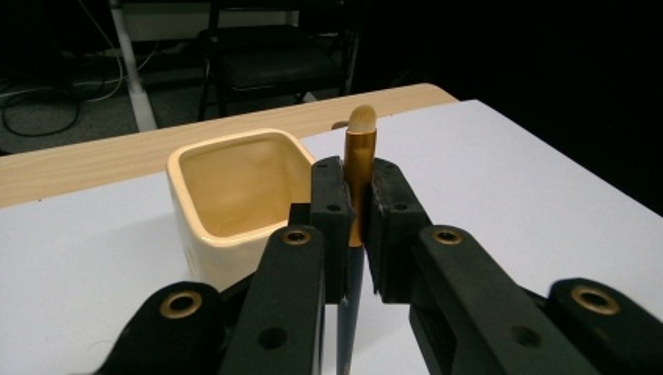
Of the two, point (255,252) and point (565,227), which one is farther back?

Point (565,227).

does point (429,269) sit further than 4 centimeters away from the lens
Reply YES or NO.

YES.

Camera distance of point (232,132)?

Approx. 43.6 centimeters.

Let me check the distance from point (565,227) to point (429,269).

Approx. 38.6 centimeters.

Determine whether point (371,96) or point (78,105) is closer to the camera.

Point (371,96).

